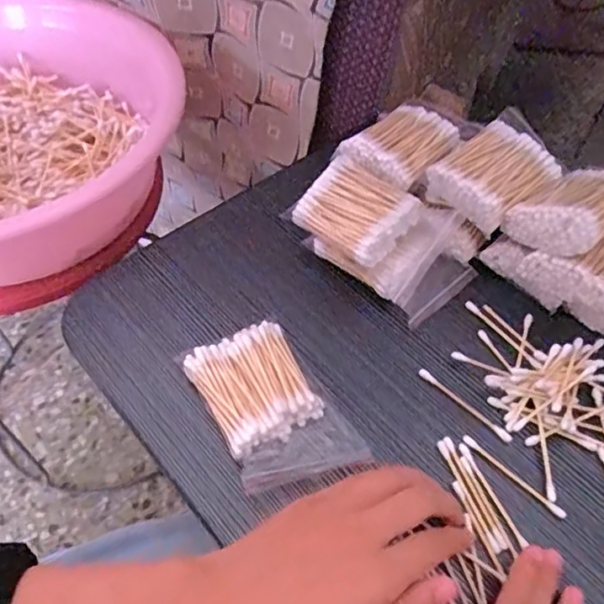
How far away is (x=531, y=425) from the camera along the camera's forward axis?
0.357m

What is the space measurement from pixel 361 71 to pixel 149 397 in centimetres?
34.2

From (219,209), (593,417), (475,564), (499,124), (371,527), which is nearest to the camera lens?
(371,527)

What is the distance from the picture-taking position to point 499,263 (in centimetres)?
42.0

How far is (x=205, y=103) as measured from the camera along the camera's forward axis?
626 mm

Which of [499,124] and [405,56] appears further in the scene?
[405,56]

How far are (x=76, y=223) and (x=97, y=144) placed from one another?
16.0 cm

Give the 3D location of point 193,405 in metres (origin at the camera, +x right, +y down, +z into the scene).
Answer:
(-0.071, 0.067, 0.374)

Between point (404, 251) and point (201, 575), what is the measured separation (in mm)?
247

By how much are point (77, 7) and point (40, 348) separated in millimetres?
578

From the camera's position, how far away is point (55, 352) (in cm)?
95.7

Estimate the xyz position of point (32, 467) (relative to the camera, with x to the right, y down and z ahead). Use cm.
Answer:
(-39.1, 23.9, 82.7)

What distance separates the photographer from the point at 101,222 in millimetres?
467

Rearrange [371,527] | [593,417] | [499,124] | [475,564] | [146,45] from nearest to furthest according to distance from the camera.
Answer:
[371,527]
[475,564]
[593,417]
[499,124]
[146,45]

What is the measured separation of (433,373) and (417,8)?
320mm

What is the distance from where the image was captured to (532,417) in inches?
14.14

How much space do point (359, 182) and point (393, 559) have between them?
25.4 centimetres

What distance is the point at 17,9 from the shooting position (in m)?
0.567

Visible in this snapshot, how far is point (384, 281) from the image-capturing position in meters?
0.408

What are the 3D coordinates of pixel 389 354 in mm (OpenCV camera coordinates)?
(60, 36, 392)

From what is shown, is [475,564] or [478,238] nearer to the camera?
[475,564]

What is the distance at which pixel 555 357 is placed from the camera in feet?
1.236
